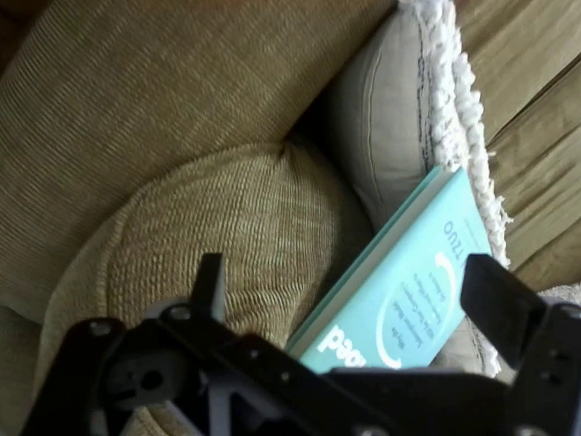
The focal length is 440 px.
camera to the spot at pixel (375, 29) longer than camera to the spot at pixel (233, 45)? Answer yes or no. yes
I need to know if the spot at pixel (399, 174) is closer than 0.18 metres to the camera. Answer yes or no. no
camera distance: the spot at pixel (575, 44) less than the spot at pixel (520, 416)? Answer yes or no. no
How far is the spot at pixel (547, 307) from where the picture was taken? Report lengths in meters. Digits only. 0.124
